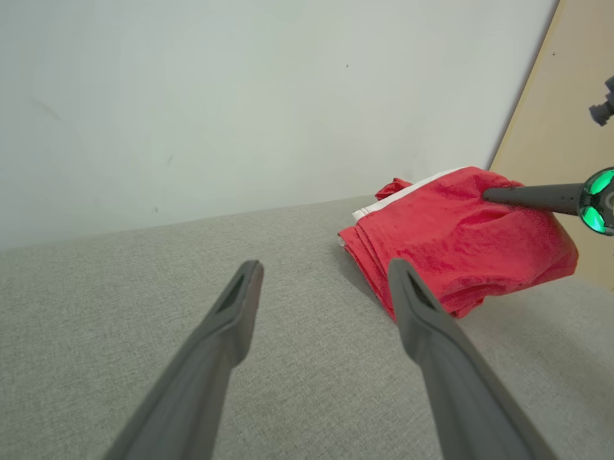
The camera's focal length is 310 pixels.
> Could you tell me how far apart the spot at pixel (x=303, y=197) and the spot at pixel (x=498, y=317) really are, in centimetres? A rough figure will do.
About 51 centimetres
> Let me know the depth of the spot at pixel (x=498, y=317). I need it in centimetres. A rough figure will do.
About 27 centimetres
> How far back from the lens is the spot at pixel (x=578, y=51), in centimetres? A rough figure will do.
About 88 centimetres
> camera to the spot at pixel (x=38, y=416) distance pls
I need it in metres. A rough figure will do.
About 0.15 metres
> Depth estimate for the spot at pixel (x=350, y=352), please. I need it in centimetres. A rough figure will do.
About 21 centimetres
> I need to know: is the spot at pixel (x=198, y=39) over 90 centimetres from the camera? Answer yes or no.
No
